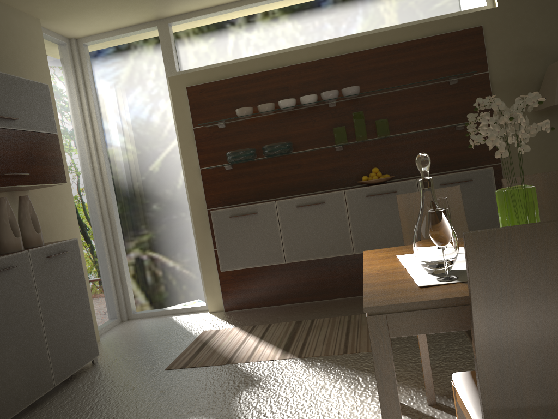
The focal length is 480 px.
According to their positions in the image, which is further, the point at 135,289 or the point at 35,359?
the point at 135,289

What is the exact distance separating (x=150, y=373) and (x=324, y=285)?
6.13ft

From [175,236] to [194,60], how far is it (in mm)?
1801

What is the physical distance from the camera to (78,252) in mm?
3839

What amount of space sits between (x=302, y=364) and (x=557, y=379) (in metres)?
2.14

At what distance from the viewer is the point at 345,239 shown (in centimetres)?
423

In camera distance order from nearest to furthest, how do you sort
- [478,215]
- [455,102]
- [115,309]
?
1. [478,215]
2. [455,102]
3. [115,309]

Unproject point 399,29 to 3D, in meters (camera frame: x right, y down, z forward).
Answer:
(1.09, -1.63, 4.38)

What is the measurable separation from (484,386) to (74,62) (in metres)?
5.00

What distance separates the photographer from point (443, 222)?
61.3 inches

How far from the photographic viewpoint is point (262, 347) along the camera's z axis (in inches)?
142

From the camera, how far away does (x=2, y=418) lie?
2.87 meters

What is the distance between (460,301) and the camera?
4.60 ft

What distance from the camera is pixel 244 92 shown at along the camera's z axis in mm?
4622

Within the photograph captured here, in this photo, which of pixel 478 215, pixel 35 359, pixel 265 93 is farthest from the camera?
pixel 265 93

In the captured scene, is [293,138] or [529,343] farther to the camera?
[293,138]

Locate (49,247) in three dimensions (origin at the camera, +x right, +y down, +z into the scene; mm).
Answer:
(-1667, 275, 3515)

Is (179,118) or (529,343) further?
(179,118)

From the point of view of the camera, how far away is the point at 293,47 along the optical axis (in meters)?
4.65

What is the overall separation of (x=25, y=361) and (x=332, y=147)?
290 centimetres

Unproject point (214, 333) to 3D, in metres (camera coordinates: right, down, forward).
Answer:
(-0.55, 1.07, 4.17)

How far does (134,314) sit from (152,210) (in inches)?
44.9

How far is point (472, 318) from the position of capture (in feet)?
3.88
